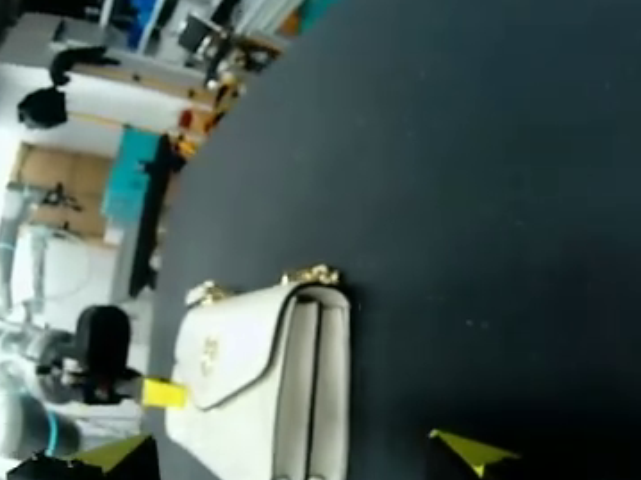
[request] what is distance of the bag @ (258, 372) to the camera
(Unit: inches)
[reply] 7.8 inches.
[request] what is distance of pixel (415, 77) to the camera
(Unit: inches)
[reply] 9.3 inches.
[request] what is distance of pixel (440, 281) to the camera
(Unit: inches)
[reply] 7.3 inches.
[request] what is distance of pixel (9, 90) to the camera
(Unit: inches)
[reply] 98.2 inches.
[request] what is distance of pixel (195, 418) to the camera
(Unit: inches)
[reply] 10.8 inches.
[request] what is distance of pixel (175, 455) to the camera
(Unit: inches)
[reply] 18.4 inches.
